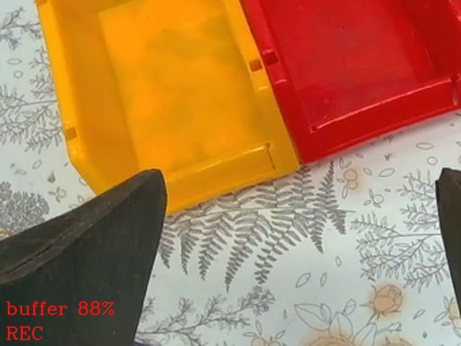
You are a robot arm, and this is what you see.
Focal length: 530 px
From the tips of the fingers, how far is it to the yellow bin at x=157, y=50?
10.8 inches
